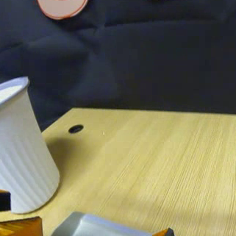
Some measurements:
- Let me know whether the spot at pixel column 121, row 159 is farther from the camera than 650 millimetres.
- no
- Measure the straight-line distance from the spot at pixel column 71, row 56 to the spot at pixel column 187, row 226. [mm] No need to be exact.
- 636 millimetres
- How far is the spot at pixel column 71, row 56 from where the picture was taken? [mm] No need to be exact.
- 731 millimetres
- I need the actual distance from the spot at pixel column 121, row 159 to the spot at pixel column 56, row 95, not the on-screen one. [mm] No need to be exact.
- 448 millimetres
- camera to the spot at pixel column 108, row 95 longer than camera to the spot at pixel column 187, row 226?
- yes
